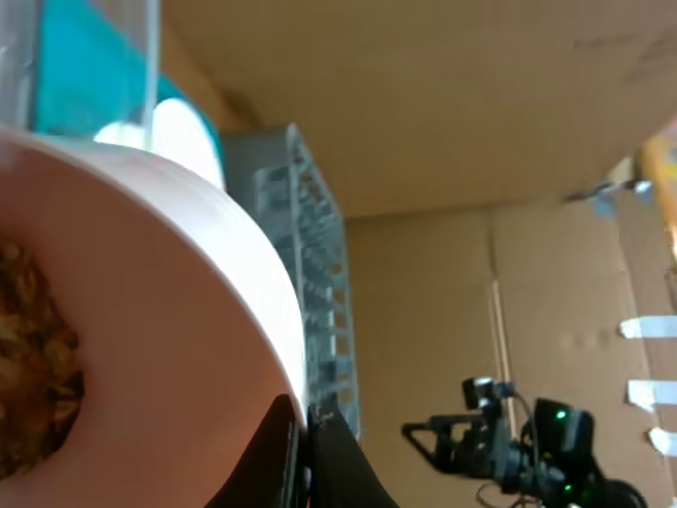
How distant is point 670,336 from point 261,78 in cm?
112.1

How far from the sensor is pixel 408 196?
113.8 centimetres

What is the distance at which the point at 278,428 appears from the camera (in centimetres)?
7.6

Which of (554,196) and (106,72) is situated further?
(554,196)

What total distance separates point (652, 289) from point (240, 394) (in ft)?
4.294

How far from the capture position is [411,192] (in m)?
1.117

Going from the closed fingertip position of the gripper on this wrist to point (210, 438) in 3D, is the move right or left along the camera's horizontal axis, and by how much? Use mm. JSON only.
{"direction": "left", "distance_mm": 31}

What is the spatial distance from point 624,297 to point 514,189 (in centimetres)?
38.2

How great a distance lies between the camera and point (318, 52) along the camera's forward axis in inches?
23.43

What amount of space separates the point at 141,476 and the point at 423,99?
2.283ft

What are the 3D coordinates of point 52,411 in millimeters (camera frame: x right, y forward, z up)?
(-87, 133, -48)

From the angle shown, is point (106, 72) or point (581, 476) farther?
point (581, 476)

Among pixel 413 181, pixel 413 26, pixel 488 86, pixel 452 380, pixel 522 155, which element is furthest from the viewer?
pixel 452 380

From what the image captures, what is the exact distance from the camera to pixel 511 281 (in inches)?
47.66

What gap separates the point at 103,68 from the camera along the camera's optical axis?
364mm

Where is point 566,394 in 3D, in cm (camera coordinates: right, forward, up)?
(54.3, 113.3, -33.7)

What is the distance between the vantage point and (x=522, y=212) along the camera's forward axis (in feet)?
4.096

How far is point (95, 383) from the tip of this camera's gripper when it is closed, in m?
0.085

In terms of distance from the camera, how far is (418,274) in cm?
124.4

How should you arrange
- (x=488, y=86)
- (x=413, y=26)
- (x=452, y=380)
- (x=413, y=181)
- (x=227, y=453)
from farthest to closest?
(x=452, y=380), (x=413, y=181), (x=488, y=86), (x=413, y=26), (x=227, y=453)

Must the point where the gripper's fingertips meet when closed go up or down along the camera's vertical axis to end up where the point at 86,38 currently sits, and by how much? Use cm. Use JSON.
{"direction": "up", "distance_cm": 20.4}

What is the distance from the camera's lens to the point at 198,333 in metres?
0.132

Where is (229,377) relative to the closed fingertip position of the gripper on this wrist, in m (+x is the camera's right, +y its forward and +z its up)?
(-0.024, 0.038, -0.002)

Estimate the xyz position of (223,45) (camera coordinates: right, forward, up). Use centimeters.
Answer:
(-14.5, 56.6, 26.2)

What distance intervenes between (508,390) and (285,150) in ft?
1.456

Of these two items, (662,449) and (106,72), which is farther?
(662,449)

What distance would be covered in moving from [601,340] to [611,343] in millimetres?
22
